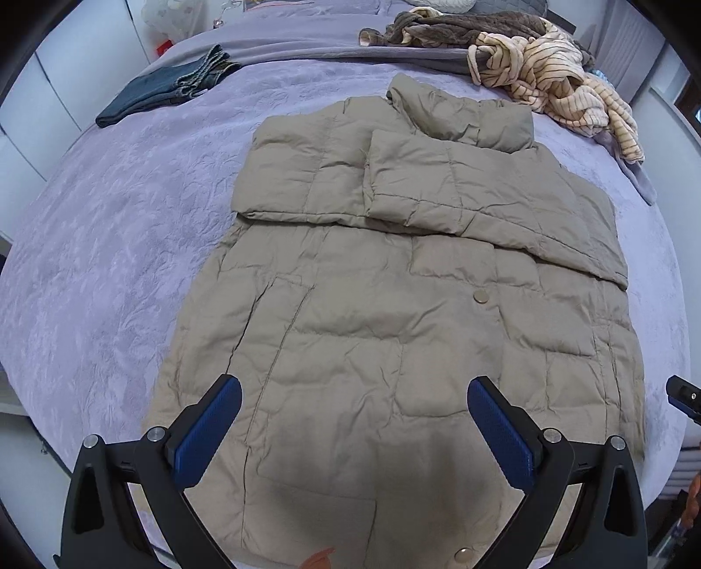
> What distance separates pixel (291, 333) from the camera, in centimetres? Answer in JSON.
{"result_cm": 21.8}
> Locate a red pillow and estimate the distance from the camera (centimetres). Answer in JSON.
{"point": null, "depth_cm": null}
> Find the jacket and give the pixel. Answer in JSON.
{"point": [394, 315]}
